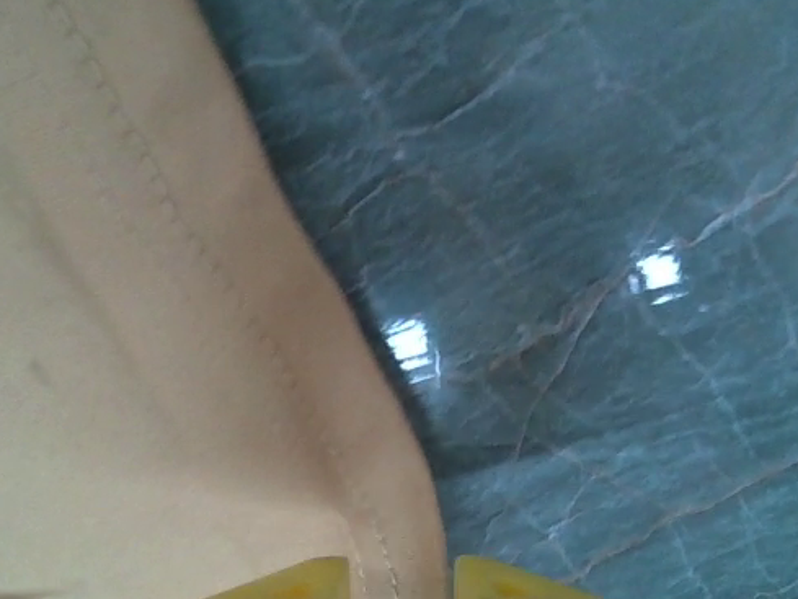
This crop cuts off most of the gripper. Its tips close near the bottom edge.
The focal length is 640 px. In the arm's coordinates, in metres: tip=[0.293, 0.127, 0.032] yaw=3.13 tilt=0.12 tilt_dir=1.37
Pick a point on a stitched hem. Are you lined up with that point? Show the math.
Stitched hem: at (363, 498)
Spot straight below the gripper: (405, 516)
Error right in the picture ~ -0.006 m
Error up in the picture ~ 0.004 m
Picture right, in the arm's axes = (cos(yaw), sin(yaw)) = (cos(3.13), sin(3.13)) = (-1.000, 0.012)
Picture up, in the arm's axes = (-sin(yaw), cos(yaw)) = (-0.012, -1.000)
Move = error right * picture right + error up * picture up = -0.006 * (-1.000, 0.012) + 0.004 * (-0.012, -1.000) = (0.006, -0.004) m
Target = tip + move = (0.293, 0.127) + (0.006, -0.004) = (0.299, 0.123) m
Length of the move = sqrt(0.006**2 + (-0.004)**2) = 0.007 m
Lined up (within 0.02 m)? 0.007 < 0.02, so yes
